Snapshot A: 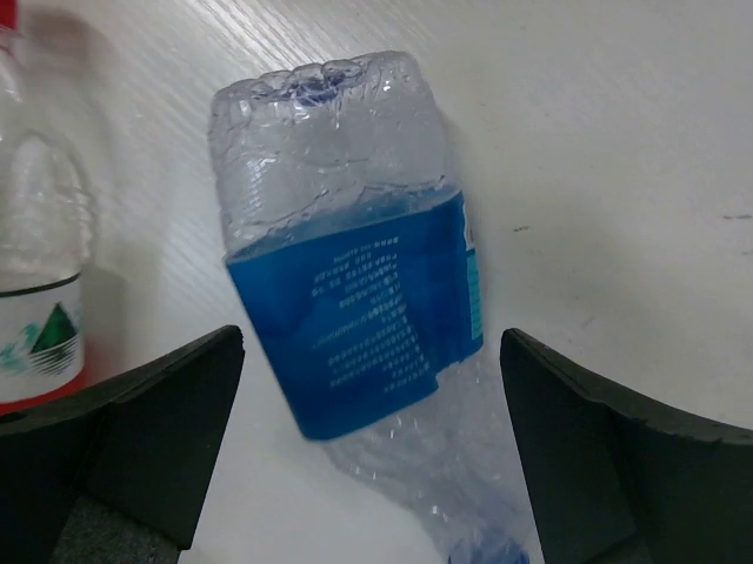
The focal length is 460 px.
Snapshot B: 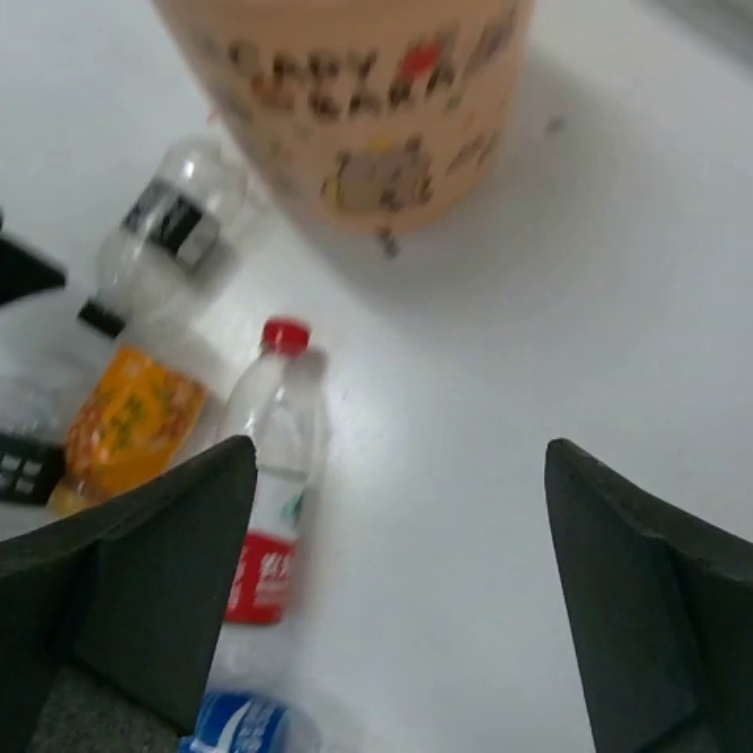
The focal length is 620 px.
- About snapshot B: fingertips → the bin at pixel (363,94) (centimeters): 22.4
